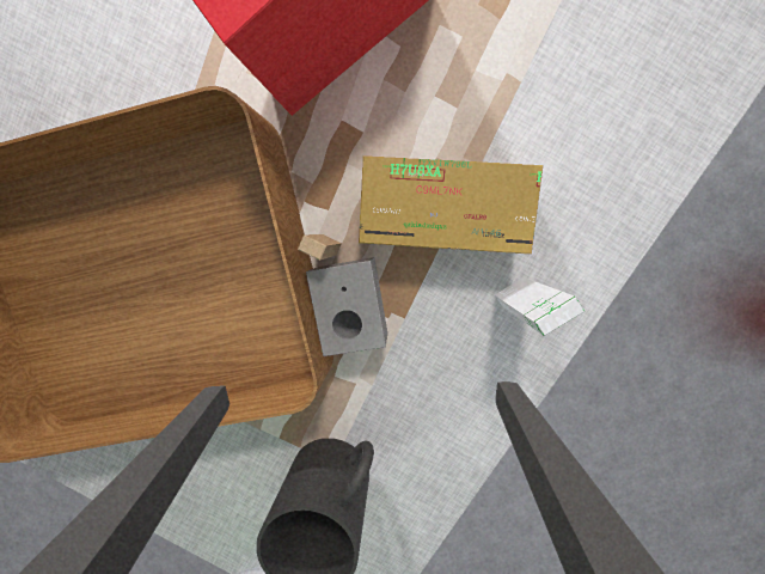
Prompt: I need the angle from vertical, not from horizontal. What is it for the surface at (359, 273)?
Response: 90°

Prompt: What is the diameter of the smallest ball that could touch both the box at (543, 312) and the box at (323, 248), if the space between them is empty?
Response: 0.147 metres

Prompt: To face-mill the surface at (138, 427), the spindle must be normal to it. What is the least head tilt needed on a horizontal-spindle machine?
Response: 0°

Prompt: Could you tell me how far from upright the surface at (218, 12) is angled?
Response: 90°

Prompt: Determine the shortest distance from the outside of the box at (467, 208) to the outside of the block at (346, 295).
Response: 0.013 metres

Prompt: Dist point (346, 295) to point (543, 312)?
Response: 0.145 metres

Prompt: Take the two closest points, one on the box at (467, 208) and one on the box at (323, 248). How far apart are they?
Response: 0.021 metres

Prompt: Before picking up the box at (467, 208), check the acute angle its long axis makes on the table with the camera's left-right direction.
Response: 4°

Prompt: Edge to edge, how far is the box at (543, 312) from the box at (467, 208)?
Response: 0.024 metres

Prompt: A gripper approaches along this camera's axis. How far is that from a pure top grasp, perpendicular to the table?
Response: 10°

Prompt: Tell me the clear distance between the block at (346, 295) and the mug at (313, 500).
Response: 0.084 metres

